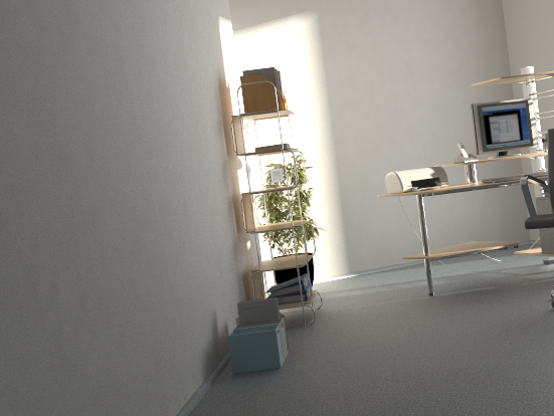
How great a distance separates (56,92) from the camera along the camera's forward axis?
287 cm

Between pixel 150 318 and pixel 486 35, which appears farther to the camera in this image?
pixel 486 35

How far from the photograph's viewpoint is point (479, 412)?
3.30 m

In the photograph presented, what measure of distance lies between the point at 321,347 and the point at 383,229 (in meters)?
3.14

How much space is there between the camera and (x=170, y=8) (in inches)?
182

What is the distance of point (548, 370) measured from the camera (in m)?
3.74

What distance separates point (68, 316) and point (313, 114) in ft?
17.0

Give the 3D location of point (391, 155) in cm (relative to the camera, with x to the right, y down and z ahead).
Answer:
(103, -48, 797)

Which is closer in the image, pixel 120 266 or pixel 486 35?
pixel 120 266

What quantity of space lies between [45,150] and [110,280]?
0.62 meters

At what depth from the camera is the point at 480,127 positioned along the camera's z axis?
6.44 m

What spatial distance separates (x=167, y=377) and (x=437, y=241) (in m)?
4.80

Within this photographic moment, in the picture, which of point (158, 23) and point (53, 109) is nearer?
point (53, 109)

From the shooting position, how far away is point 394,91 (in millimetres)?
7978

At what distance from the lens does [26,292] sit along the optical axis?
2468 millimetres

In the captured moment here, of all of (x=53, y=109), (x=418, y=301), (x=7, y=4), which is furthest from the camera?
(x=418, y=301)

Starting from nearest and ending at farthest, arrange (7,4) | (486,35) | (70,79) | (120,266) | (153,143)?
(7,4)
(70,79)
(120,266)
(153,143)
(486,35)

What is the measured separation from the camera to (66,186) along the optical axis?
286 centimetres

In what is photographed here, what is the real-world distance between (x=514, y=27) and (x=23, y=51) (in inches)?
255

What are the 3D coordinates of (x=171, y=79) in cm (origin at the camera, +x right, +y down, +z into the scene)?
(-52, -63, 446)

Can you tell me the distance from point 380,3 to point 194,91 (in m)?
3.47

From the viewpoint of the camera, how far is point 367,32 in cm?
789

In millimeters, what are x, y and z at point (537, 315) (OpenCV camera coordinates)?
(1474, 609, 4953)
